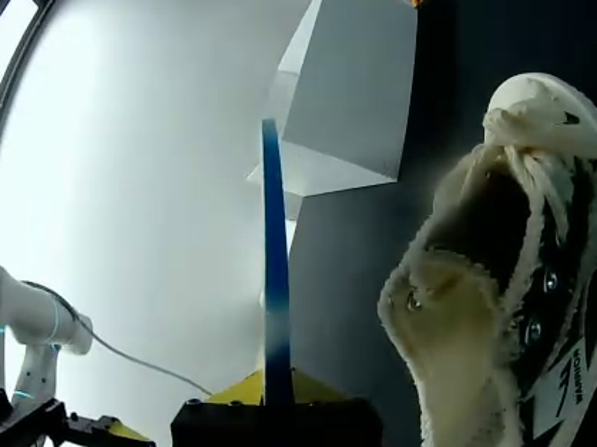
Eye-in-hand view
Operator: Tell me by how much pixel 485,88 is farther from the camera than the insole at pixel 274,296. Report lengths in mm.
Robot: 114 millimetres
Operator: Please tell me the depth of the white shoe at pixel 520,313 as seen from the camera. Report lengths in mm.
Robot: 68 millimetres
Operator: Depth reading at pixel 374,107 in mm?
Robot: 324 millimetres
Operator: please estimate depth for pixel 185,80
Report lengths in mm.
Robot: 1397 millimetres
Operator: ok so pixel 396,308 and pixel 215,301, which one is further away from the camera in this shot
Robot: pixel 215,301
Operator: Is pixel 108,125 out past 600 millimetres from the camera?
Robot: yes
